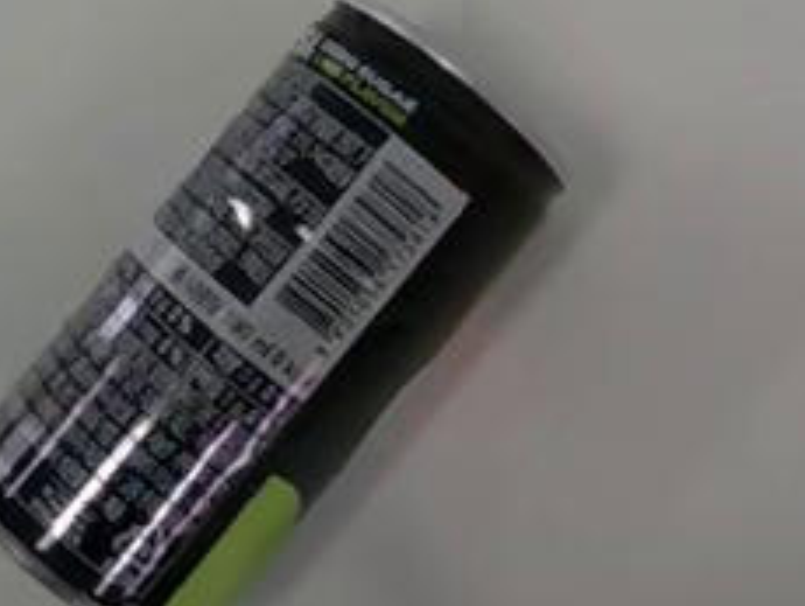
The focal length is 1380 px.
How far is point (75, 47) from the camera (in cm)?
28.6
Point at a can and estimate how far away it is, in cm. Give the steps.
Position in the image: (257, 331)
Edges: (50, 587), (464, 75)
Apparent size = sqrt((464 - 50)^2 + (587 - 75)^2) = 658 px
Actual size: about 10.3 cm
Distance = focal length * actual size / apparent size = 1380 * 10.3 / 658 = 21.6 cm
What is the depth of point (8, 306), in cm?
27.9
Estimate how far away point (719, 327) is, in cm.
25.1
